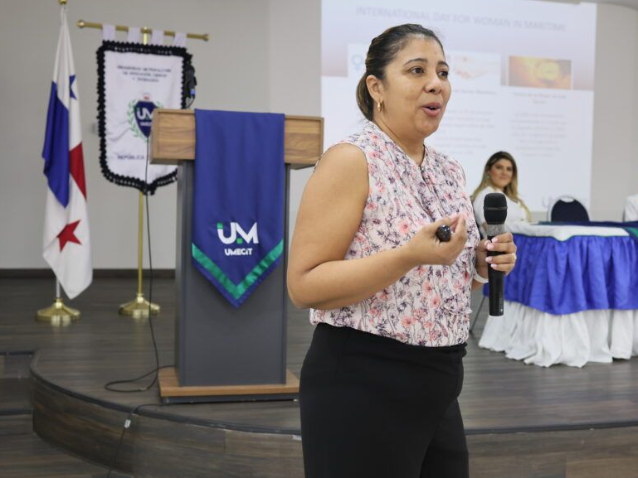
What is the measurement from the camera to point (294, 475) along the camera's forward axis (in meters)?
2.51

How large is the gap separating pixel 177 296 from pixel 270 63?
5.10 metres

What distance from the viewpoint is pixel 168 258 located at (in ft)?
24.9

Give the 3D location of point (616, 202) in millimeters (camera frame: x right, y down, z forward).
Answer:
(3460, -424, 8692)

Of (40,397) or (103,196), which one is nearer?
(40,397)

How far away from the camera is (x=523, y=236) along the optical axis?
419 cm

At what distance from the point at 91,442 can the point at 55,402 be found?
309mm

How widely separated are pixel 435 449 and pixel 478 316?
12.9ft

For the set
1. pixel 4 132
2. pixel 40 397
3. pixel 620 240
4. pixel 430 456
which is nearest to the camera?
pixel 430 456

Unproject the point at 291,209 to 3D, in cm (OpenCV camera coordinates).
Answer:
(-27, -29, 752)

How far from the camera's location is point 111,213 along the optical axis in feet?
24.3

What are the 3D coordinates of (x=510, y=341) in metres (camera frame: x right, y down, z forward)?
(1.07, 0.57, 4.19)

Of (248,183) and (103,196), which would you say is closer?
(248,183)

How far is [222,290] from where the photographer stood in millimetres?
2755

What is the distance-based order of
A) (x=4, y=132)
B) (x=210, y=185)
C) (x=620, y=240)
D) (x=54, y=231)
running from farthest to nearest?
(x=4, y=132) > (x=54, y=231) > (x=620, y=240) > (x=210, y=185)

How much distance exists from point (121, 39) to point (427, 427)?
22.1 feet

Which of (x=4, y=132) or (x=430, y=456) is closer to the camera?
(x=430, y=456)

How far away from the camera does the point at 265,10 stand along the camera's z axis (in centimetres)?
752

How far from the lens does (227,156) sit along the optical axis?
2.76 m

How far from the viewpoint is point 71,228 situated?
5017 millimetres

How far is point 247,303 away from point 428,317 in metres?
1.66

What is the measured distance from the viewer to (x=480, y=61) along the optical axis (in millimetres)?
8037

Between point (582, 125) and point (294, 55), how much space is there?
132 inches
